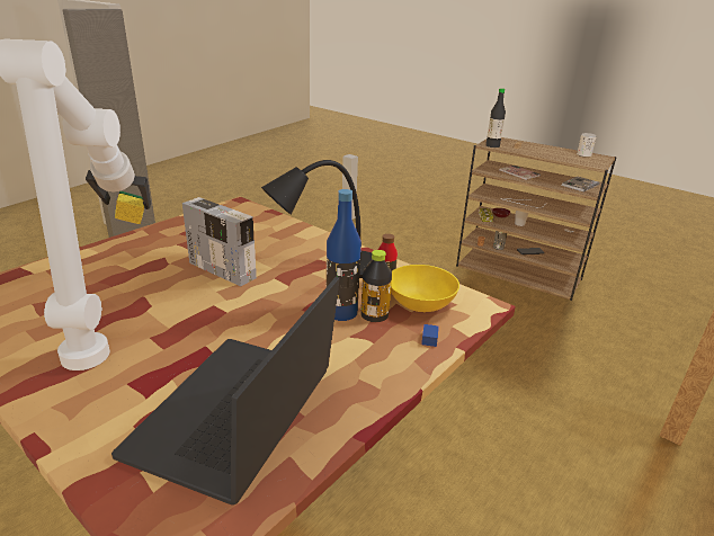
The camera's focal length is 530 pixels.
Calculate the distance from the laptop @ (259, 409) to the box @ (220, 240). No need to be exact. 65 cm
If I'm looking through this camera, how far away is the box @ (220, 240)? No need to be exact. 131 cm
What's the 3D distance the block @ (430, 335) to the bottle @ (345, 258)? No need to be exact. 25 cm
Give the depth of the laptop @ (259, 409) relative to the camera. No need to be exact. 76 cm
From the camera's viewpoint, is pixel (342, 316) closer in than pixel (87, 260)? Yes
